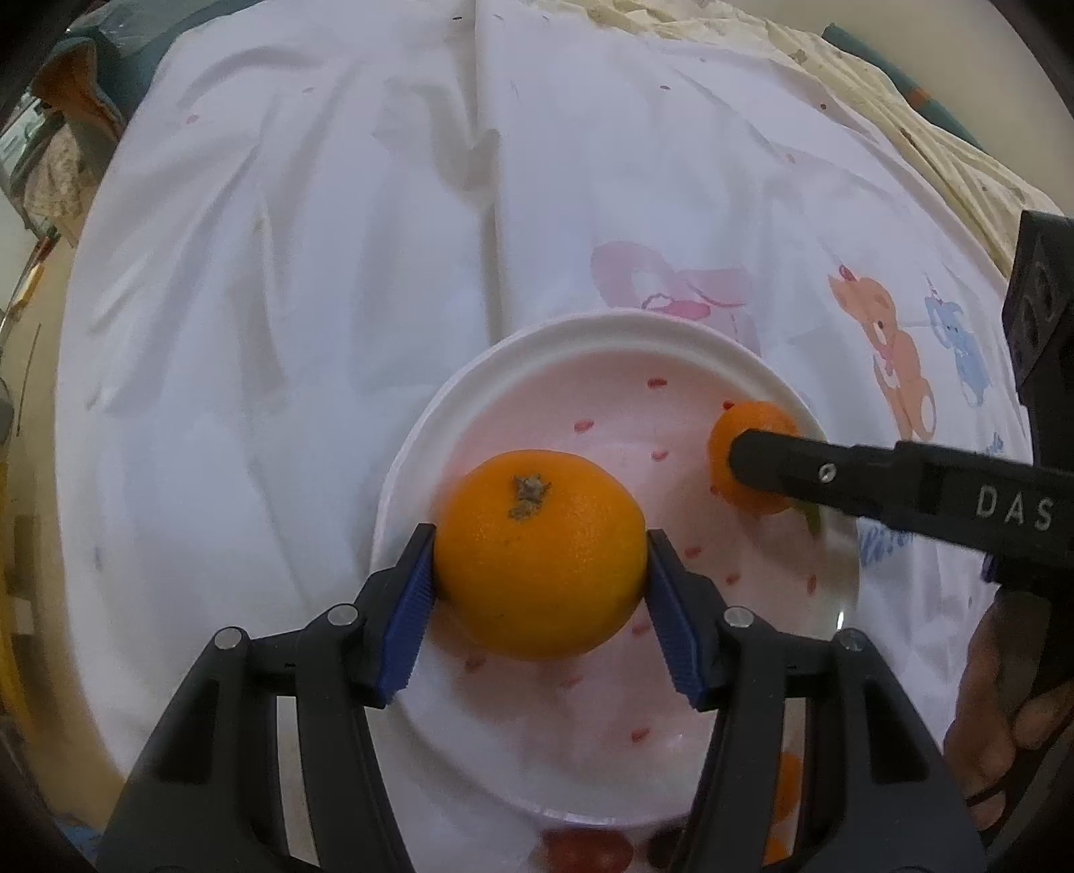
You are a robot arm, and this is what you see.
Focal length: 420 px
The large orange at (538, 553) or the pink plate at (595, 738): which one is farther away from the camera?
The pink plate.

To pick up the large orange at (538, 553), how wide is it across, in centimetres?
5.4 centimetres.

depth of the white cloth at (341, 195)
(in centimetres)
17.2 centimetres.

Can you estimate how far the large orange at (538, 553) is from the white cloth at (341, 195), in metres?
0.199 metres.

